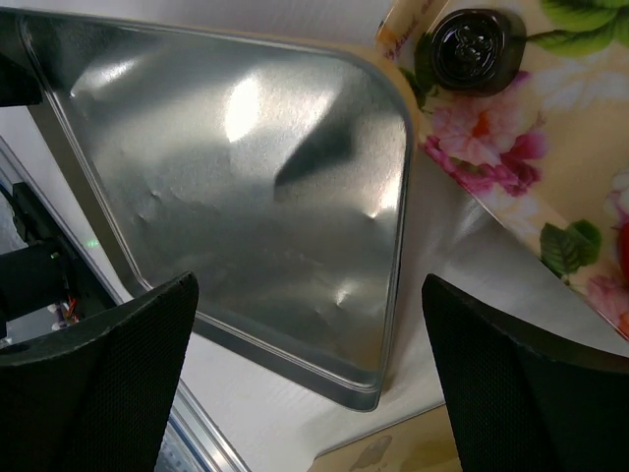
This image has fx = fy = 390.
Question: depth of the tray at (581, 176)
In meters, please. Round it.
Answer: Approximately 0.12 m.

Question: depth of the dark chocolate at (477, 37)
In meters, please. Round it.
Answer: Approximately 0.11 m.

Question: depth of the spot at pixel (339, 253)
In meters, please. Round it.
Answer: Approximately 0.18 m.

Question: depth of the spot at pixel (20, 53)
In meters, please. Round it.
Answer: Approximately 0.17 m.

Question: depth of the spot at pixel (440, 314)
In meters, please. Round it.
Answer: Approximately 0.13 m.

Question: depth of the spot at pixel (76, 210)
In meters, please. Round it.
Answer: Approximately 0.35 m.

